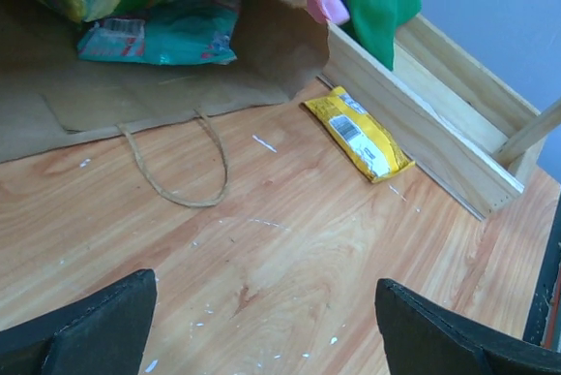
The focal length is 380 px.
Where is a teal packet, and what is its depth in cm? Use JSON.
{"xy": [179, 33], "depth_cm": 32.1}
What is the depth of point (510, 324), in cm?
34.9
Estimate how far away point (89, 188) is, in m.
0.260
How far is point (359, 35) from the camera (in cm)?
46.0
